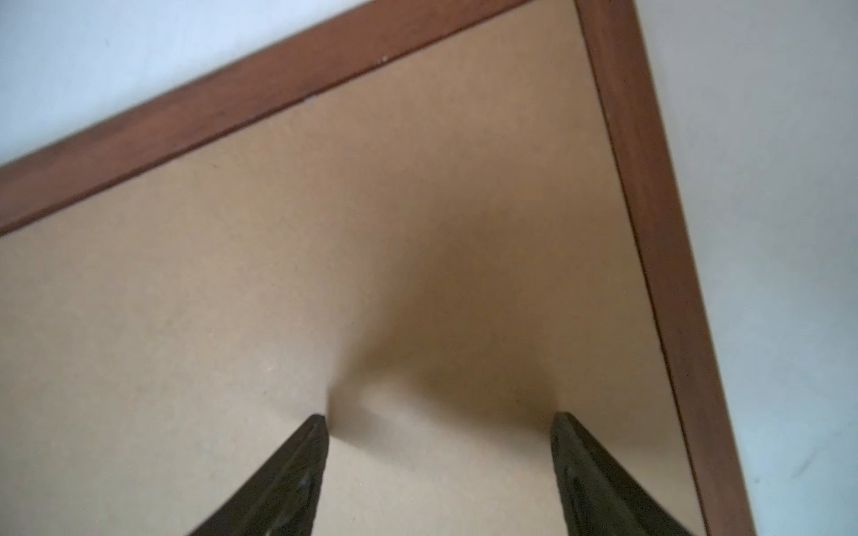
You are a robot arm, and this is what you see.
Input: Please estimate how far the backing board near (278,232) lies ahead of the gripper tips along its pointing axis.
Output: 27 millimeters.
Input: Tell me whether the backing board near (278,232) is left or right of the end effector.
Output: Left.
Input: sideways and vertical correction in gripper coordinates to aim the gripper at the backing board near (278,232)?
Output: 49 millimeters left, 53 millimeters up.
